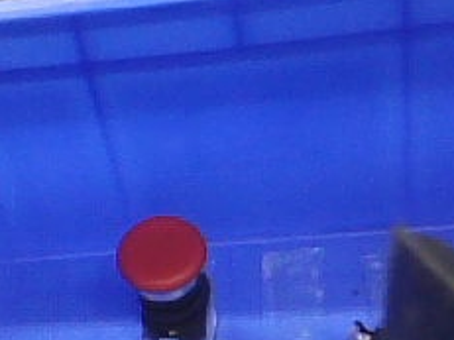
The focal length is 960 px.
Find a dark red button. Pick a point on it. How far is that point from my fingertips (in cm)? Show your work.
Where the fingertips would meet: pixel (150, 315), depth: about 11.7 cm
Dark red button: pixel (162, 256), depth: about 40.1 cm
Forward = object depth - fingertip depth = 40.1 - 11.7 = 28.4 cm
Right of the fingertips: about 0.6 cm
Down from the fingertips: about 5.3 cm
Total distance = sqrt(forward^2 + right^2 + down^2) = sqrt(28.4^2 + 0.6^2 + 5.3^2) = 28.9 cm
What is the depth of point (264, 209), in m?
0.473
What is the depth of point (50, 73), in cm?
42.7
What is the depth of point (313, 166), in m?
0.453
